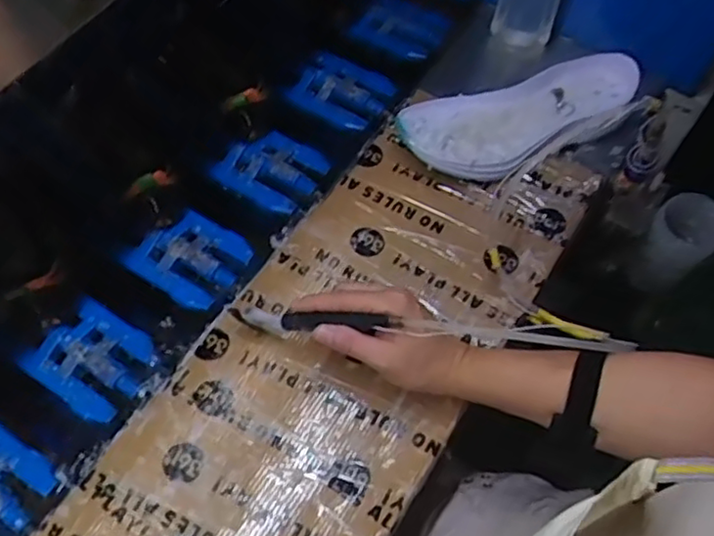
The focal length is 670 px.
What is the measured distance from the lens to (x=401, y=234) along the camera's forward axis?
26.94 inches

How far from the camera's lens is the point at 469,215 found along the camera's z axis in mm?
705

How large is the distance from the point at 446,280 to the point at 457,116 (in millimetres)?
190

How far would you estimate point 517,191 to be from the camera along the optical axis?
2.317ft

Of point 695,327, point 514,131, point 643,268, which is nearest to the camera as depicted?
point 514,131

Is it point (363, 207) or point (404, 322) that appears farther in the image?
point (363, 207)

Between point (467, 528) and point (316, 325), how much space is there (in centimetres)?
24.0

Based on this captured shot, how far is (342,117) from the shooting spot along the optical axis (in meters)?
0.827

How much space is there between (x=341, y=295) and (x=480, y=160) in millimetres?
243

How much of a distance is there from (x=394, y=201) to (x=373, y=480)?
290 millimetres

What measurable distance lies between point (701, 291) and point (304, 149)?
0.657m

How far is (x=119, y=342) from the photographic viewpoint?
66.9 centimetres

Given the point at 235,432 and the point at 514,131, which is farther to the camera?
the point at 514,131

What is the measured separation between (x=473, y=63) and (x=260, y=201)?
1.111 ft

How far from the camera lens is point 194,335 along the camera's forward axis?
661 millimetres

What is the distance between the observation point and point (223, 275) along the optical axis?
27.56 inches

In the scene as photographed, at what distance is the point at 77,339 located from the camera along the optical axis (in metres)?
0.668

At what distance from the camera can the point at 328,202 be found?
0.706m

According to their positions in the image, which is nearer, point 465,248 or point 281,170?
point 465,248

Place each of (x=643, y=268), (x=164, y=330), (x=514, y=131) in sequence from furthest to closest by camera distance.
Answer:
(x=643, y=268) → (x=514, y=131) → (x=164, y=330)

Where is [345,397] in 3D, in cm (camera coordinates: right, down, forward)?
(-1.0, 11.6, 60.0)

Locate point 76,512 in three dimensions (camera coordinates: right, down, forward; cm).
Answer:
(-22.9, 20.0, 54.8)

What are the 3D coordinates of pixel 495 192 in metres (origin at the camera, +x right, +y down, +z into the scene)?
(0.147, -0.080, 0.710)
